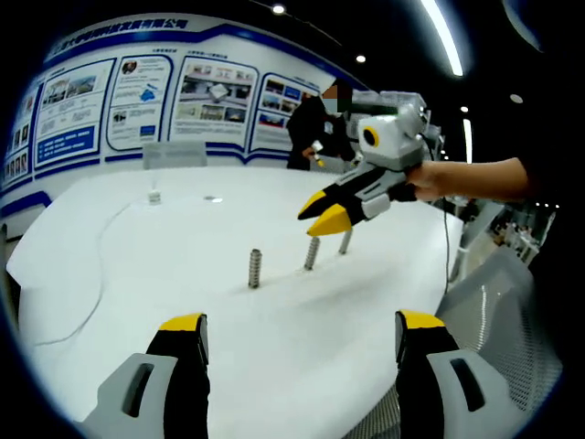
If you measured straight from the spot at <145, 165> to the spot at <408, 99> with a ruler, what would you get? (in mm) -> 2771 mm
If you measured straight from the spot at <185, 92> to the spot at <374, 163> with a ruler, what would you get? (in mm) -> 2213 mm
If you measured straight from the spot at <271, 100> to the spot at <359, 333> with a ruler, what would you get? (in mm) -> 2616 mm
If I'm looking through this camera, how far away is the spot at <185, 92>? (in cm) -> 144.4 cm
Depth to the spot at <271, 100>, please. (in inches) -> 83.4 in
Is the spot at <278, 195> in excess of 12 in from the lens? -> yes
